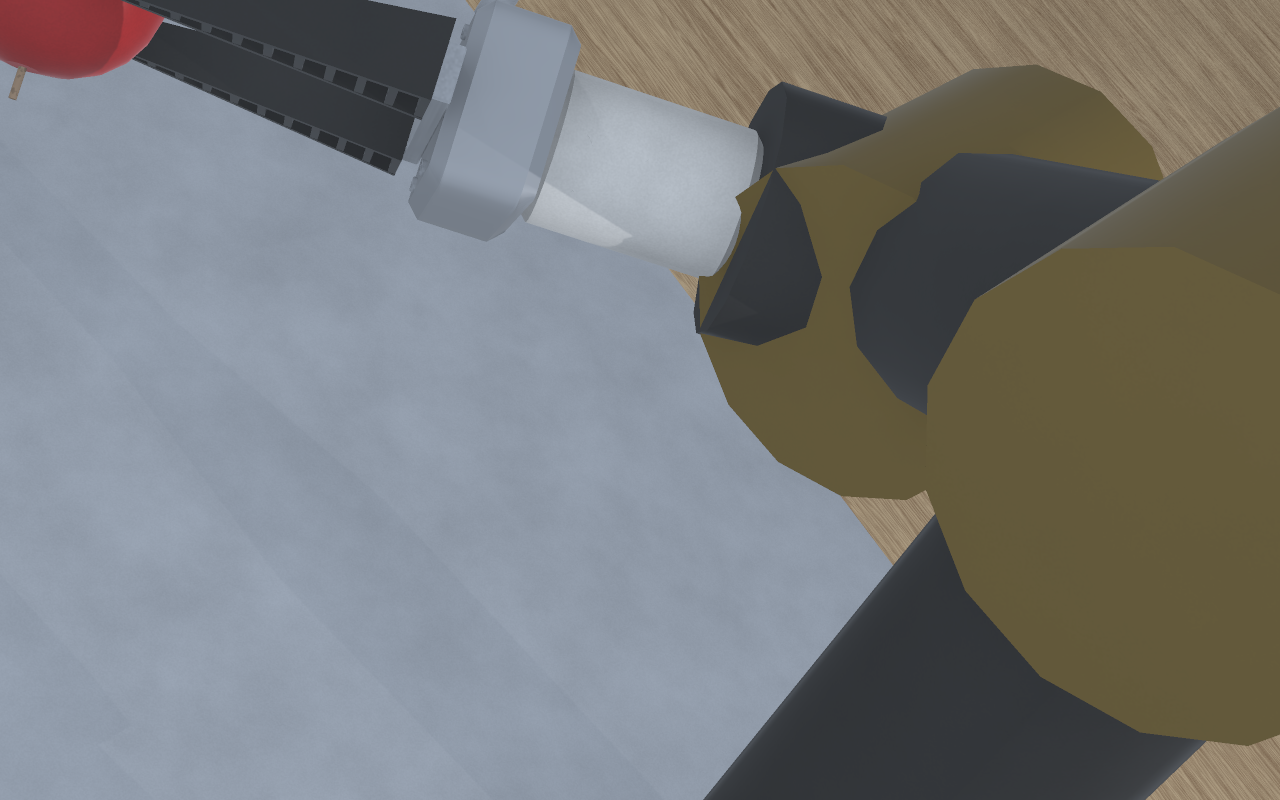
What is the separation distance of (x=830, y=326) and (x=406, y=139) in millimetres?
157

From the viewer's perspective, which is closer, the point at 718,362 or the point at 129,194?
the point at 718,362

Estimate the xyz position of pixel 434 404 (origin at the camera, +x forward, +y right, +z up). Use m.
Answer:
(1.071, -0.093, -0.002)

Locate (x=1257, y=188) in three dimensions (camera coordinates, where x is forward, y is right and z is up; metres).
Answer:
(0.485, 0.126, 0.043)

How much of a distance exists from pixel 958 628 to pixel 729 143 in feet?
0.767

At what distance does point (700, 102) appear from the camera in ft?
8.773

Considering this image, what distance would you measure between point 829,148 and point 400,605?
35.2cm

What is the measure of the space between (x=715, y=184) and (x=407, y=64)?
0.110 meters

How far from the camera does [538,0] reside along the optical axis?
103.98 inches

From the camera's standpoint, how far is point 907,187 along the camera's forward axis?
2.288ft

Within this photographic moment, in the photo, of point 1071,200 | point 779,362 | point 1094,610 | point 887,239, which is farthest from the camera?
point 779,362

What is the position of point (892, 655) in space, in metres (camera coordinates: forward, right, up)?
(0.571, 0.061, -0.061)

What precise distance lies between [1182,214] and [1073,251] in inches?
1.00

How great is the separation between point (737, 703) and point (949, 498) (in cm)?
55.3

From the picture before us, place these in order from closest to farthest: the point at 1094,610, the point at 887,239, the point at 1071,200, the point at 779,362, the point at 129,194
1. the point at 1094,610
2. the point at 1071,200
3. the point at 887,239
4. the point at 779,362
5. the point at 129,194

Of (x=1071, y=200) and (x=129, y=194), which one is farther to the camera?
(x=129, y=194)

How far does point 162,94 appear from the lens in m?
1.103

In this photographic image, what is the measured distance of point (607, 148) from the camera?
0.727 m

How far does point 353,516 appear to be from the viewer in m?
1.011

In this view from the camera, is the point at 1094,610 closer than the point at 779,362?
Yes

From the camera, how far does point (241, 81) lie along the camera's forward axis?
2.528 feet

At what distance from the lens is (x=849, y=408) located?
0.735 meters

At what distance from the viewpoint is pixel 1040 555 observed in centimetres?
50.3
